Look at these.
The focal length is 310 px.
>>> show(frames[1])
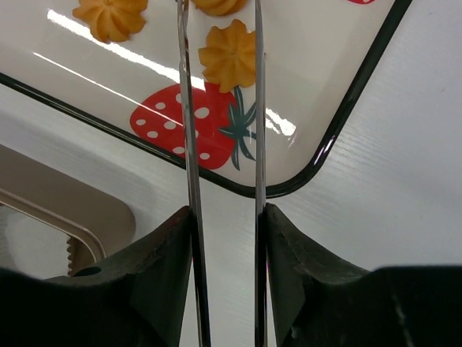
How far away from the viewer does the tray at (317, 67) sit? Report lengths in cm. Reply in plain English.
The camera sees the tray at (317, 67) at a depth of 20.2cm.
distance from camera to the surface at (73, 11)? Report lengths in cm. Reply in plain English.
The camera sees the surface at (73, 11) at a depth of 20.0cm.
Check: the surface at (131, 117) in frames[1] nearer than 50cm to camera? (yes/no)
Yes
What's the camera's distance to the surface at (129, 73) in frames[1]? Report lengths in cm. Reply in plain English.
The surface at (129, 73) in frames[1] sits 20.8cm from the camera.
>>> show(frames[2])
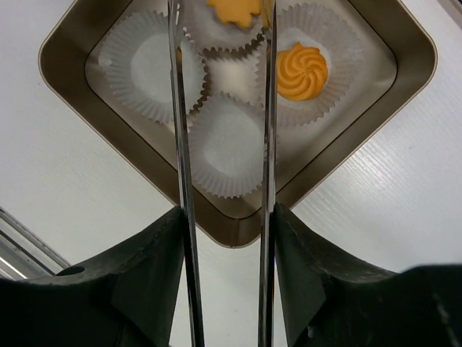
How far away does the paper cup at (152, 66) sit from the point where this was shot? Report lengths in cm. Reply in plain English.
Relative to the camera, the paper cup at (152, 66) sits at a depth of 23.8cm.
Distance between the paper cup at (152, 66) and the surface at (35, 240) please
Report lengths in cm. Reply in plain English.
From the paper cup at (152, 66) to the surface at (35, 240) it is 19.2cm.
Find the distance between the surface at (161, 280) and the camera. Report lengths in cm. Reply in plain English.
The image puts the surface at (161, 280) at a depth of 10.3cm.
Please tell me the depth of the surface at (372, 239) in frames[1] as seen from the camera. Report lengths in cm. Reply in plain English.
The range from the camera to the surface at (372, 239) in frames[1] is 23.0cm.
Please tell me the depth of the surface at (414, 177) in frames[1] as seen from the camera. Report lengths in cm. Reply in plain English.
The surface at (414, 177) in frames[1] sits 21.8cm from the camera.
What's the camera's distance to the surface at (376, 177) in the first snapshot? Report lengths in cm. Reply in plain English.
Along the camera's viewing axis, the surface at (376, 177) in the first snapshot is 21.9cm out.
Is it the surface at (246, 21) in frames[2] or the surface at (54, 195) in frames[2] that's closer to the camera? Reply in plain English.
Between the surface at (246, 21) in frames[2] and the surface at (54, 195) in frames[2], the one that comes first in depth is the surface at (246, 21) in frames[2].
